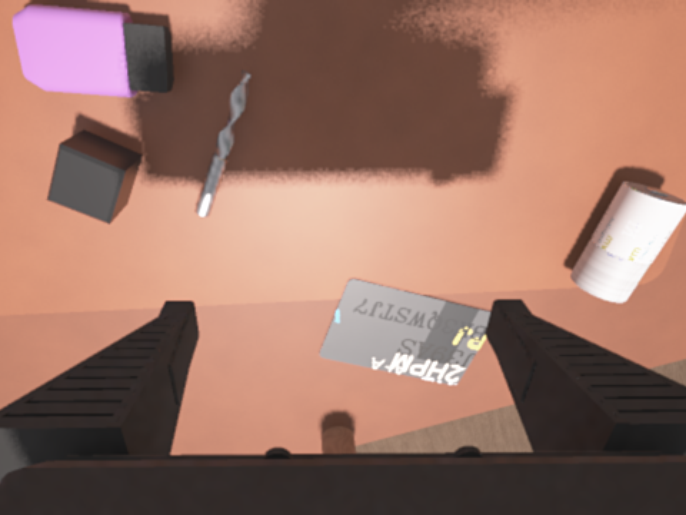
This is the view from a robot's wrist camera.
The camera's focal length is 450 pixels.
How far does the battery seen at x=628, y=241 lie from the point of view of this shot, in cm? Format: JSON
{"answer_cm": 20.5}

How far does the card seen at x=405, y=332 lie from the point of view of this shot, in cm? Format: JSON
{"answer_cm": 24.7}

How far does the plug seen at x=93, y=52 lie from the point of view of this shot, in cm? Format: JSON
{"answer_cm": 15.5}

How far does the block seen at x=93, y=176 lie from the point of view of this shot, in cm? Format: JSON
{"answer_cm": 16.5}

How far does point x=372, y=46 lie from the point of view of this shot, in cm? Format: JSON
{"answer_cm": 17.7}

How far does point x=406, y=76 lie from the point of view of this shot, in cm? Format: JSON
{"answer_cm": 18.4}

